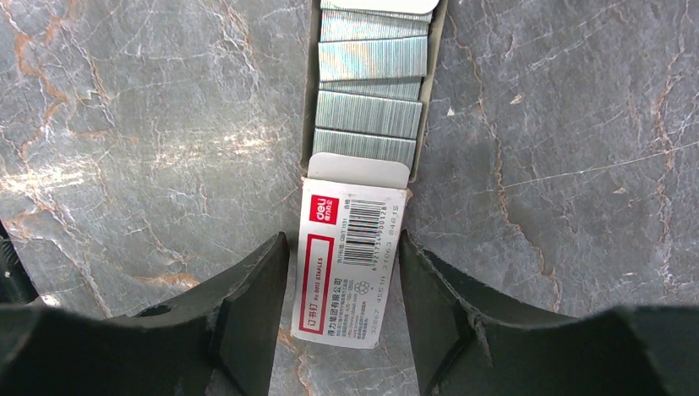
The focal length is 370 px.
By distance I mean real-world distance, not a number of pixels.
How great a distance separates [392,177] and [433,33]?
49 millimetres

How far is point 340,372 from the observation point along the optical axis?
0.18 metres

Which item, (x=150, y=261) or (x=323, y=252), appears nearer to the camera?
(x=323, y=252)

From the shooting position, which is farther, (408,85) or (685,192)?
(685,192)

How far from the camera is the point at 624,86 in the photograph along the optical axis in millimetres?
132

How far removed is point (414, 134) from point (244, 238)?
0.271ft

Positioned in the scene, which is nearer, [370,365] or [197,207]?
[197,207]

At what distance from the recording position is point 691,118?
0.443 ft

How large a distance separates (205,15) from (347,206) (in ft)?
0.27

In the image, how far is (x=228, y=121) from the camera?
139mm

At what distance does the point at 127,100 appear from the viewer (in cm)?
13.7

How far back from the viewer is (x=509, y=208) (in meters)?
0.15

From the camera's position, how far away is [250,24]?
12.8cm

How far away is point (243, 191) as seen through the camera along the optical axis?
0.15 meters

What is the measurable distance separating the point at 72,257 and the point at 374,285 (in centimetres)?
13.5

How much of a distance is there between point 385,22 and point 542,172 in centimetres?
8.3

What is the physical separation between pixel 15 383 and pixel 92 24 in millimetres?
140

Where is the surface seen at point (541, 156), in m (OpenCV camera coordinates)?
(0.074, -0.016, 0.141)

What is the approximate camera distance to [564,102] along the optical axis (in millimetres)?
134

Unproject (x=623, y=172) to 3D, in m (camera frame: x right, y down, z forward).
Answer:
(0.107, -0.010, 0.142)

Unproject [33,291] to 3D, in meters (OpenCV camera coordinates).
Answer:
(-0.148, 0.044, 0.168)
